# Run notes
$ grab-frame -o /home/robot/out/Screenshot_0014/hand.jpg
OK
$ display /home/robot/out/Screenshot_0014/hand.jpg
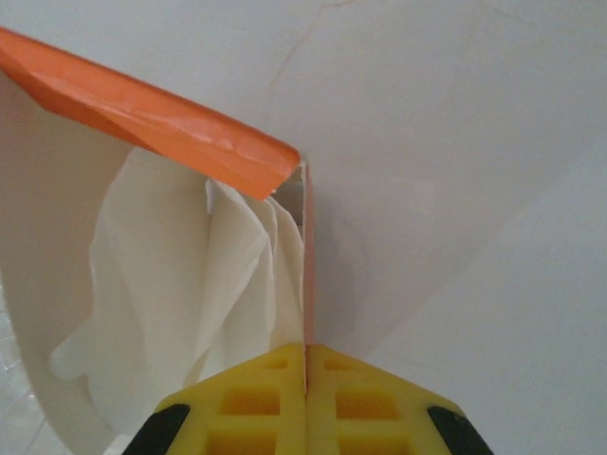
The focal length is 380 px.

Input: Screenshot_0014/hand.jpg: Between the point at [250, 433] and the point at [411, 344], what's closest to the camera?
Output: point at [250, 433]
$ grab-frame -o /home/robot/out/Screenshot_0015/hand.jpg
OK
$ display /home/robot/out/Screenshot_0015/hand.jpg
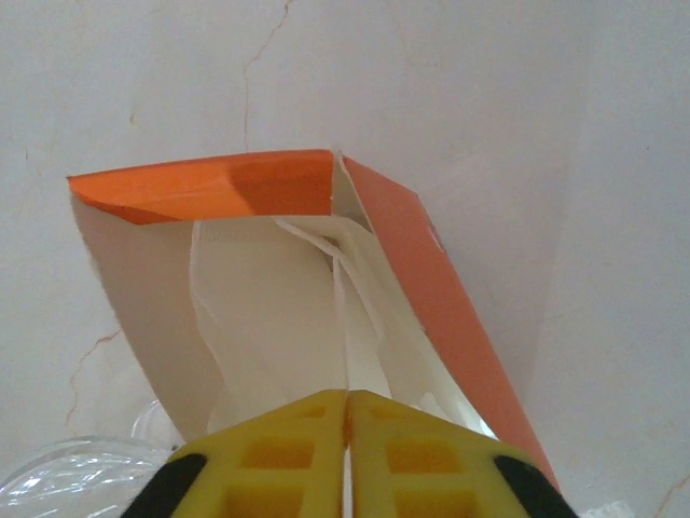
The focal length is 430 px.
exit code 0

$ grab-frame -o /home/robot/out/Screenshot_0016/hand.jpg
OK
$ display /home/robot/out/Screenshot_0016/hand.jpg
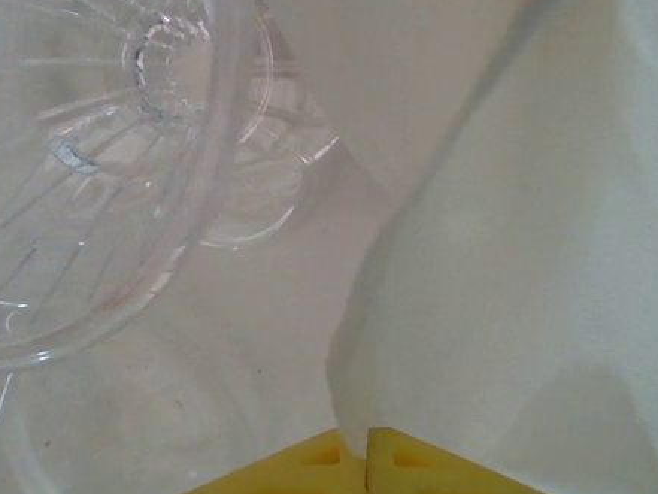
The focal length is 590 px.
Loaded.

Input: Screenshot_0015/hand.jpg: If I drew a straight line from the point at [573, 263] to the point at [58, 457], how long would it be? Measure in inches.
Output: 10.5
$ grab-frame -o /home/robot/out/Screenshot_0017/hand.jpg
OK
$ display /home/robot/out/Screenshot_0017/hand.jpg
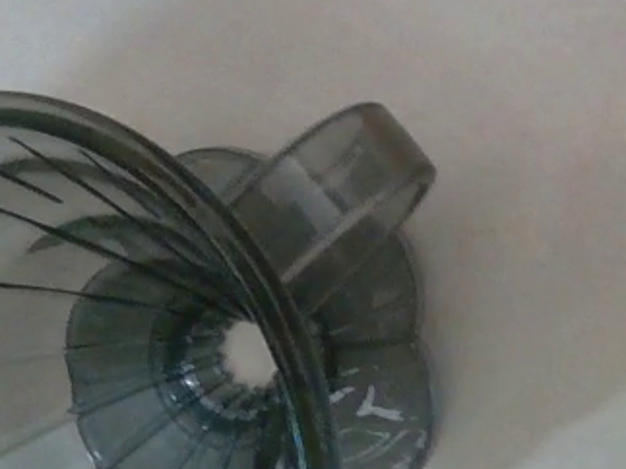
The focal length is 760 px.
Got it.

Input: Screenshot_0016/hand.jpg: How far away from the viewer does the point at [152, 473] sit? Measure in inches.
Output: 7.8
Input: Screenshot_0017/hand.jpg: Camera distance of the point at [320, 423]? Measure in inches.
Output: 3.5
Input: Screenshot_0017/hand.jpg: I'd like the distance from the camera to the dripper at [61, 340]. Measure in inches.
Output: 6.2
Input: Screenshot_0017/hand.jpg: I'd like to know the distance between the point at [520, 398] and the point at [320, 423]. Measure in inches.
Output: 3.3
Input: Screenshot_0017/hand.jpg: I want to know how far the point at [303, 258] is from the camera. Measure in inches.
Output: 3.9
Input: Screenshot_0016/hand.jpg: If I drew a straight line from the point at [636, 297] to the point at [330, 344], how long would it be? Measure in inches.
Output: 3.2
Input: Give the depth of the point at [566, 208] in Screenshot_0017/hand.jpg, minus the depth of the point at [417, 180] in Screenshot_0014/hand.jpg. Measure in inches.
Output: -1.4
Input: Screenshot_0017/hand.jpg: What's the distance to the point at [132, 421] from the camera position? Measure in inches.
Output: 6.6
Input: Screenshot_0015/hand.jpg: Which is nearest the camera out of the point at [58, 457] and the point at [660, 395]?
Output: point at [660, 395]
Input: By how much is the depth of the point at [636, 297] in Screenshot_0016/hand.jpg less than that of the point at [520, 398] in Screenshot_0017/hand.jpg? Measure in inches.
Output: 0.9
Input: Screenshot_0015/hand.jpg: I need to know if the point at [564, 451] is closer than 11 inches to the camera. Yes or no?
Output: yes
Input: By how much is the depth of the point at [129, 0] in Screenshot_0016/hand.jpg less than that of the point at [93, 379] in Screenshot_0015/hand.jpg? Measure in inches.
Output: 2.0
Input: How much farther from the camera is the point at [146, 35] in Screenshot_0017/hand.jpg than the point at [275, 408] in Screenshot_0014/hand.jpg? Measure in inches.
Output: 4.7
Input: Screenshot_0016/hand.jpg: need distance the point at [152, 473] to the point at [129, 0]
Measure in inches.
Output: 5.8
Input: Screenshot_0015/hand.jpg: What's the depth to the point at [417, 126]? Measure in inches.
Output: 7.8
